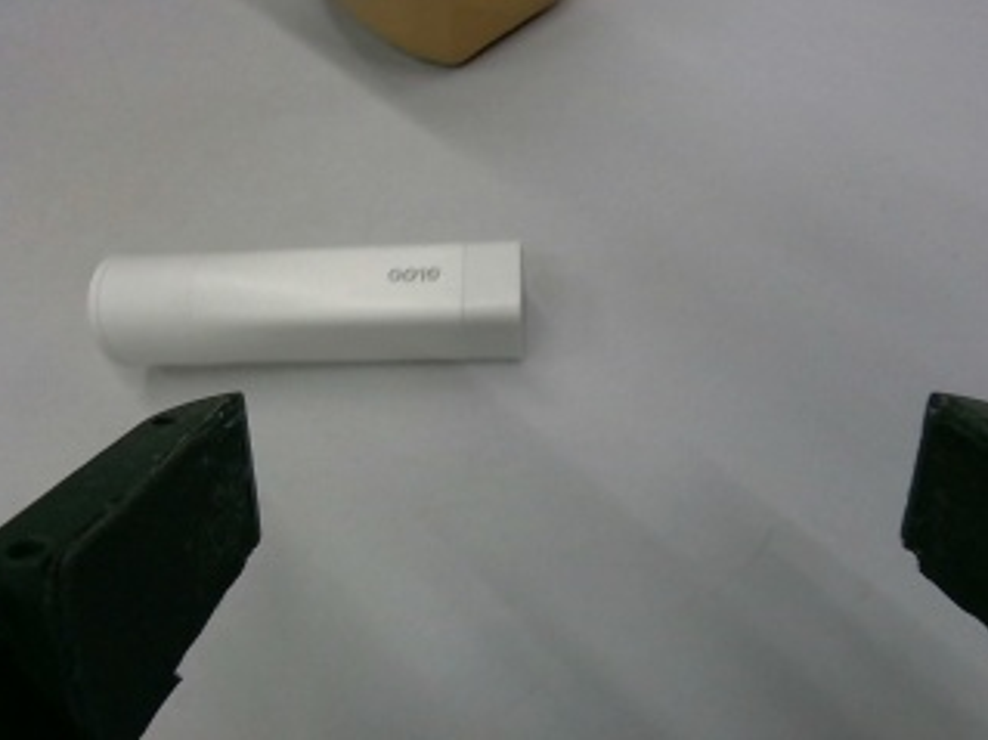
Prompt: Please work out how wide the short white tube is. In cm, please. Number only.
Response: 2.3

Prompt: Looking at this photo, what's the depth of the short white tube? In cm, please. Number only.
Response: 13.5

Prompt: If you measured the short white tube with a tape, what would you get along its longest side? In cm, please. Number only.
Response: 8.8

